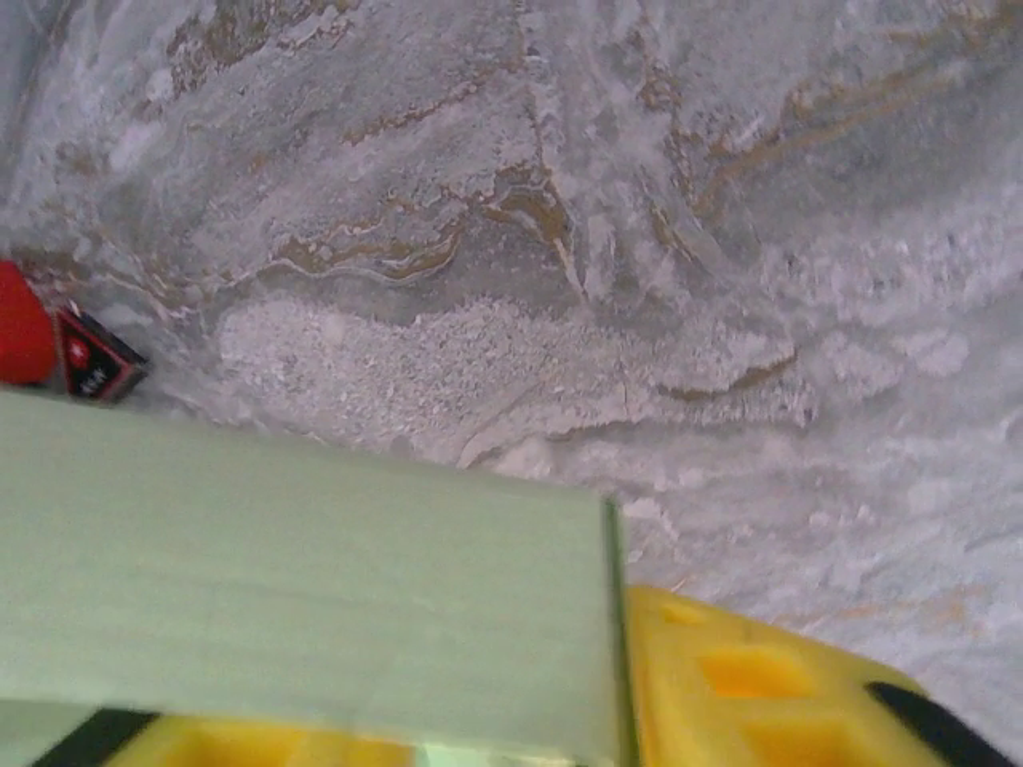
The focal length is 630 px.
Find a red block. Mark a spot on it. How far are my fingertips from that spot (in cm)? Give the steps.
Where the fingertips would meet: at (520, 620), depth ~ 9.3 cm
Red block: at (26, 328), depth ~ 30.8 cm
Ahead = object depth - fingertip depth = 30.8 - 9.3 = 21.5 cm
Right of the fingertips ~ -24.4 cm
Down from the fingertips ~ -6.3 cm
Distance = sqrt(ahead**2 + right**2 + down**2) = sqrt(21.5**2 + (-24.4)**2 + (-6.3)**2) = 33.1 cm
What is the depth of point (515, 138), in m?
0.200
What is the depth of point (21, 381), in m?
0.317
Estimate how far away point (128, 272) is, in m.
0.290
